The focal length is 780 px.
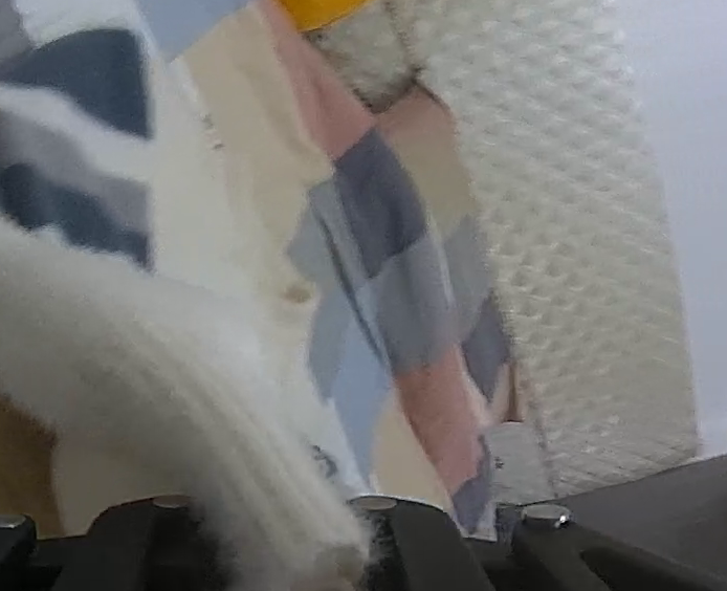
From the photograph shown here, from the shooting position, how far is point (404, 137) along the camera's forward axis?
4.016ft

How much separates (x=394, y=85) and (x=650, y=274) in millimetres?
616

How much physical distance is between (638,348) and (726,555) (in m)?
0.743

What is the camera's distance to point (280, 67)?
0.938 m

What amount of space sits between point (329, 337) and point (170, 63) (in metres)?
0.378

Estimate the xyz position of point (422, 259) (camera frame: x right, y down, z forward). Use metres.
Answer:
(0.084, -0.051, 1.121)

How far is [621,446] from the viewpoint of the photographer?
1665mm

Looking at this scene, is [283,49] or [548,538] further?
[283,49]

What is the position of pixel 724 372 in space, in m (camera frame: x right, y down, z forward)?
(0.827, 0.174, 1.662)

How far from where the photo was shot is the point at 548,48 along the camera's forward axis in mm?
1276

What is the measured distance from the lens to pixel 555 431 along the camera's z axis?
1.638 meters

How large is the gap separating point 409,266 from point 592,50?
53.1 cm

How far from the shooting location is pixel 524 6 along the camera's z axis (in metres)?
1.241

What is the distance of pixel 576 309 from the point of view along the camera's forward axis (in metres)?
1.498

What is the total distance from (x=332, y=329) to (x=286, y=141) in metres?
0.231

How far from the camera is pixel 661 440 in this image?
166.2 cm

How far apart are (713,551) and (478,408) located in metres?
1.007

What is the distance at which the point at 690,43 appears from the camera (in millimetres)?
1331

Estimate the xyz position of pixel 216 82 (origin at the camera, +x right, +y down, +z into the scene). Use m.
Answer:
(-0.150, -0.222, 0.789)
